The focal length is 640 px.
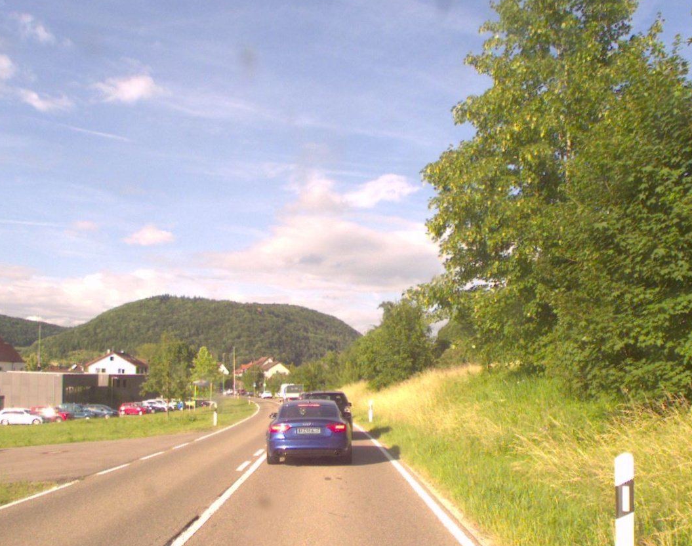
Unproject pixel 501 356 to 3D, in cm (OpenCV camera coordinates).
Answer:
(487, 265, 2007)

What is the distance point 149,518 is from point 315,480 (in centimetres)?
380

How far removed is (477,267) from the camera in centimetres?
2218

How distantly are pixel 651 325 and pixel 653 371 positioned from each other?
910 mm

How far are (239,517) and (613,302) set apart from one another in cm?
1080

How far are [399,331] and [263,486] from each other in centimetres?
4165

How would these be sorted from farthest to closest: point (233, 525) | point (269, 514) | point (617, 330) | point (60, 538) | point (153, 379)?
point (153, 379), point (617, 330), point (269, 514), point (233, 525), point (60, 538)

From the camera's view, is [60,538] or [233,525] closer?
[60,538]

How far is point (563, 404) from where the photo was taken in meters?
16.5

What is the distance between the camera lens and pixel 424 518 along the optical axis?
24.0 ft

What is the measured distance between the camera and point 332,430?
1248cm

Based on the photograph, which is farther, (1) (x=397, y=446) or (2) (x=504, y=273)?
(2) (x=504, y=273)

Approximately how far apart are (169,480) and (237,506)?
10.6 ft

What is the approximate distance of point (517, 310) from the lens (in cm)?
1941

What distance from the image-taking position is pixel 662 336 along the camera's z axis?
1194 cm

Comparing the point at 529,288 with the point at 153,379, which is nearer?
the point at 529,288

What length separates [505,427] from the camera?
13.9 metres

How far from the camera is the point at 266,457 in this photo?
47.7 ft

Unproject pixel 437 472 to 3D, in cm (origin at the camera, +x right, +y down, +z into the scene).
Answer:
(157, 337, 1058)

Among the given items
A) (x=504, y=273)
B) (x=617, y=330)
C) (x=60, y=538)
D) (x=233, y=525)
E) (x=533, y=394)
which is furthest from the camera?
(x=504, y=273)

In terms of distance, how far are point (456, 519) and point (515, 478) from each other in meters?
2.54

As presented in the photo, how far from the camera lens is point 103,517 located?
283 inches

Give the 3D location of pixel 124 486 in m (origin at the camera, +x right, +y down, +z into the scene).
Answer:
(-3.61, 3.41, 9.77)
